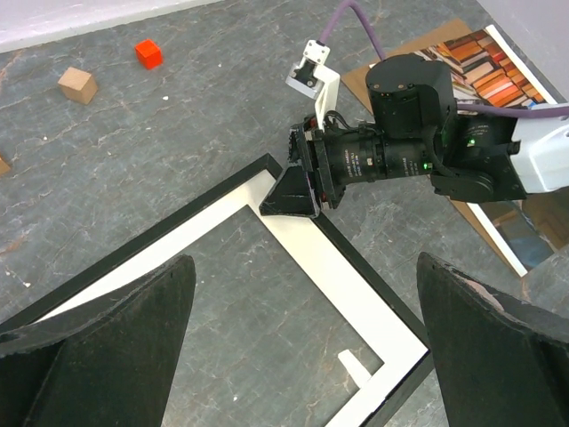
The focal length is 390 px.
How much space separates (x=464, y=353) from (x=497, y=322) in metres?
0.022

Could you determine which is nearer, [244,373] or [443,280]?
[443,280]

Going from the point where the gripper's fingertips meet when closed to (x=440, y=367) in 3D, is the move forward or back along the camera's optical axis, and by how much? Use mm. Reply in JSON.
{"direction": "back", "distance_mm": 30}

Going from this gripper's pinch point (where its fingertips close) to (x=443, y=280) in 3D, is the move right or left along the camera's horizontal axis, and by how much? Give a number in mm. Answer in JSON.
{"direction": "right", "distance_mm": 41}

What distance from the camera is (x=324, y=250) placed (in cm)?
48.4

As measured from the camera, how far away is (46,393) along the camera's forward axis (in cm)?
6.8

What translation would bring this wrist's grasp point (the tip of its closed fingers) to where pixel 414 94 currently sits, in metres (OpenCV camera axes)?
(0.099, -0.117, 0.160)

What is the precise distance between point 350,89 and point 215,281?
0.359m

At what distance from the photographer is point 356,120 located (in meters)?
0.576

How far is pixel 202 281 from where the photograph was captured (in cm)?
45.4

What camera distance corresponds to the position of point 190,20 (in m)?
0.609

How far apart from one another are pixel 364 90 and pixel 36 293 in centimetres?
51.3

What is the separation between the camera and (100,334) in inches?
3.31

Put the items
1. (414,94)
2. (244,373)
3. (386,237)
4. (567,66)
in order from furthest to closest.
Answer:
(567,66) > (386,237) > (244,373) > (414,94)

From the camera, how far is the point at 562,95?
0.670 m

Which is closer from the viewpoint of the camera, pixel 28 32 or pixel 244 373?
pixel 244 373

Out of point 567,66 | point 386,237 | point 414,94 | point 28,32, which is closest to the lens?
point 414,94

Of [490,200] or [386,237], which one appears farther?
[386,237]

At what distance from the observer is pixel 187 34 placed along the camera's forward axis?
0.596 m

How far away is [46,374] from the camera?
2.67 inches

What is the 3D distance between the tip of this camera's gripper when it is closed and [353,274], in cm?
34.0

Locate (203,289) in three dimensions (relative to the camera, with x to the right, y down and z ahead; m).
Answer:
(-0.093, 0.088, 0.451)

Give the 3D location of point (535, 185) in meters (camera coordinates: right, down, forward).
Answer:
(0.210, -0.024, 0.307)

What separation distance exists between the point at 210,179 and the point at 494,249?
403 mm

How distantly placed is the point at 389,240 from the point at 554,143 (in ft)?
0.829

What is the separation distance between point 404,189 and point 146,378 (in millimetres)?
488

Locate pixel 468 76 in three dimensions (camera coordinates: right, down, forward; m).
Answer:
(0.320, -0.237, 0.645)
